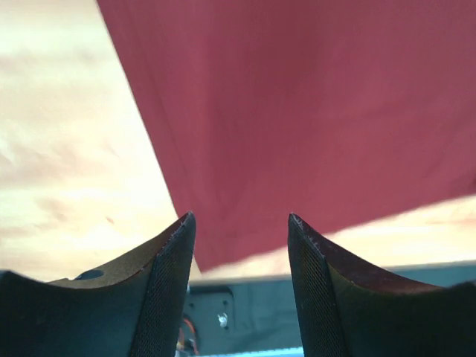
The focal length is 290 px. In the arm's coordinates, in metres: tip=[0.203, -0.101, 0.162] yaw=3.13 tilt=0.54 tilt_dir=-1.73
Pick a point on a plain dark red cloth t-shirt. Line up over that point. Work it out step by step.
Plain dark red cloth t-shirt: at (328, 111)
Going straight down, the gripper lands at: (229, 151)
Offset right in the image ~ 0.100 m
Offset up in the image ~ 0.040 m
Image right, in the arm's axes = (cos(yaw), sin(yaw)) = (cos(3.13), sin(3.13)) = (-1.000, 0.012)
Image up, in the arm's axes = (-sin(yaw), cos(yaw)) = (-0.012, -1.000)
Move = offset right * image right + offset up * image up = 0.100 * (-1.000, 0.012) + 0.040 * (-0.012, -1.000) = (-0.100, -0.039) m
Target = tip + move = (0.203, -0.101) + (-0.100, -0.039) = (0.103, -0.140) m
Distance to move = sqrt((-0.100)**2 + (-0.039)**2) = 0.107 m
Lined up before the move (within 0.02 m)? 0.107 >= 0.02, so no
